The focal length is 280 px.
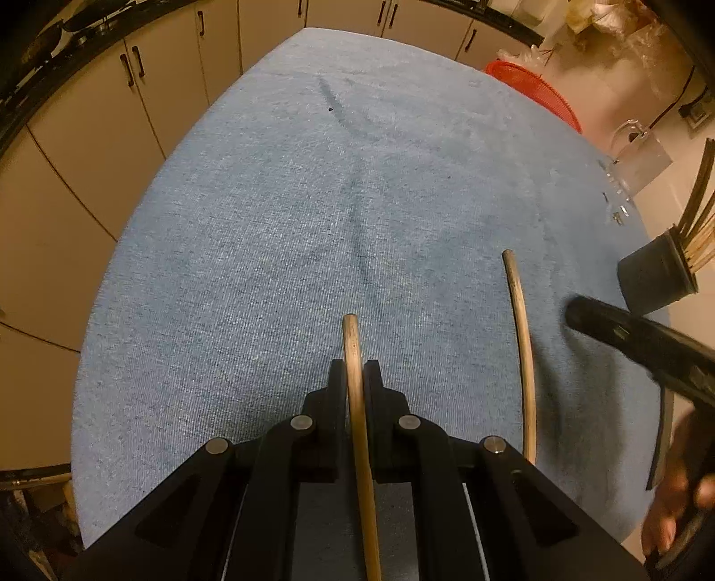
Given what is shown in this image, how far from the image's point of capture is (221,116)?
171mm

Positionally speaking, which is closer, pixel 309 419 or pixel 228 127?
pixel 309 419

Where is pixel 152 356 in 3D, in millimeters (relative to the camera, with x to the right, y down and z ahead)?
(-102, 30, 109)

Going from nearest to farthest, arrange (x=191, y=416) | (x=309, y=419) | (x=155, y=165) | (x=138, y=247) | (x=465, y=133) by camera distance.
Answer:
(x=309, y=419) < (x=191, y=416) < (x=138, y=247) < (x=465, y=133) < (x=155, y=165)

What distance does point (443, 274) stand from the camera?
6.08 inches

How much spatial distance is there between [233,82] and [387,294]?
1.59 meters

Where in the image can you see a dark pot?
(655, 279)

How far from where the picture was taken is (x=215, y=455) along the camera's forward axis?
6.2 centimetres

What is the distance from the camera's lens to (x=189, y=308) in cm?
12.2

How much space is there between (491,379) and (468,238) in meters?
0.09

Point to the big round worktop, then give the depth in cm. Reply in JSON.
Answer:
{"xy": [268, 250], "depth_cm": 14.0}

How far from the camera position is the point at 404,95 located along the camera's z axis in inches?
8.73

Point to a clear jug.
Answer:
(637, 163)

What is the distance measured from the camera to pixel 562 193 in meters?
0.22

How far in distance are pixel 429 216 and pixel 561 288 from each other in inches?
4.89

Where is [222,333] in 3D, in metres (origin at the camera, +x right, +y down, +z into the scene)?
(-0.064, 0.017, 0.121)

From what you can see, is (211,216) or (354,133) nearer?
(211,216)

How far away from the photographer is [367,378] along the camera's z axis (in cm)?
10.4

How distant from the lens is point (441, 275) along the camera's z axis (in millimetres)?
154

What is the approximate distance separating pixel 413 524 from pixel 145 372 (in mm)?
158
